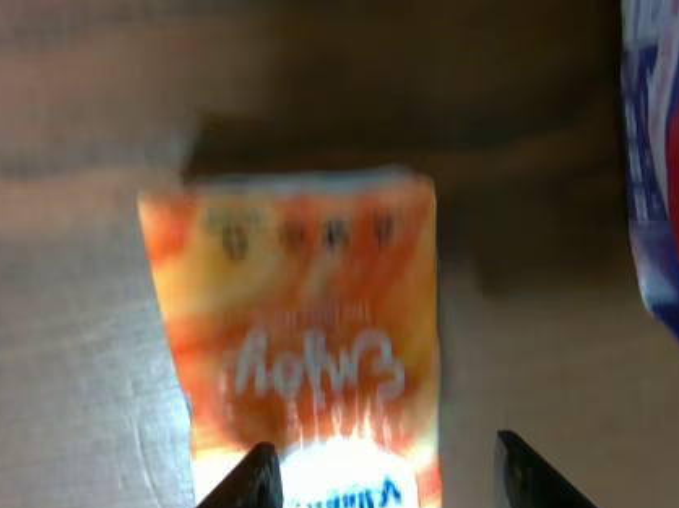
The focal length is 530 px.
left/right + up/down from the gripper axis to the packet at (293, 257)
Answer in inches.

Left by 0.5 in, up by 1.5 in

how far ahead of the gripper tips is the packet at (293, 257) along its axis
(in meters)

0.013 m

